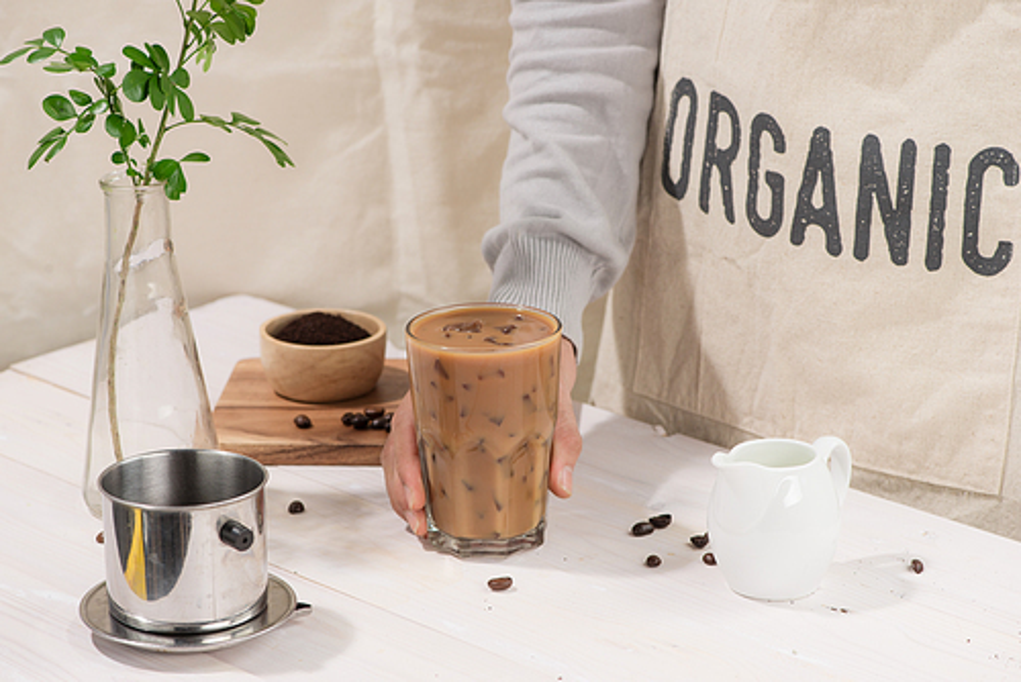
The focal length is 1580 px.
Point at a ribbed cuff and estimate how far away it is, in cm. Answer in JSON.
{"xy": [546, 278], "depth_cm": 111.0}
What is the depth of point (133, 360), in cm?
92.4
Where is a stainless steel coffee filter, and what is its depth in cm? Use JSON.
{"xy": [184, 540], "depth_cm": 79.5}
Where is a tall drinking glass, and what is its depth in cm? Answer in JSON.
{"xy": [484, 423], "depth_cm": 88.7}
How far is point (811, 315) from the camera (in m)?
1.06
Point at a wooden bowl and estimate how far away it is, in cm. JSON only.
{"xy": [323, 360], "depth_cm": 111.8}
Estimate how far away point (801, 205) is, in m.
1.05
